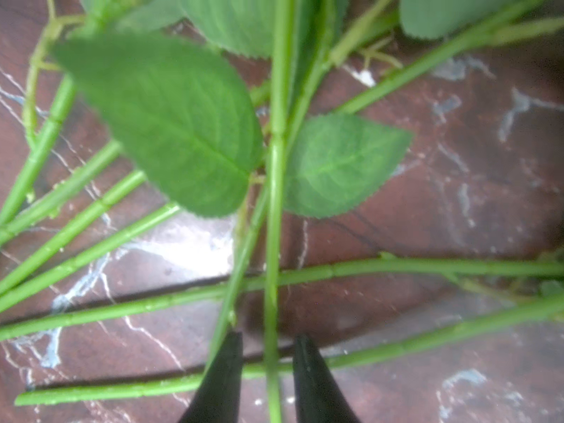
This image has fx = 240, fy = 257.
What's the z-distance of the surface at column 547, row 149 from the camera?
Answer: about 8.8 centimeters
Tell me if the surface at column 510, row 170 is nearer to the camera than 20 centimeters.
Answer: yes
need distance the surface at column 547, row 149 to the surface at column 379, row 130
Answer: about 5.7 centimeters
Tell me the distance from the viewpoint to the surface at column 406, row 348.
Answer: about 10.5 centimeters
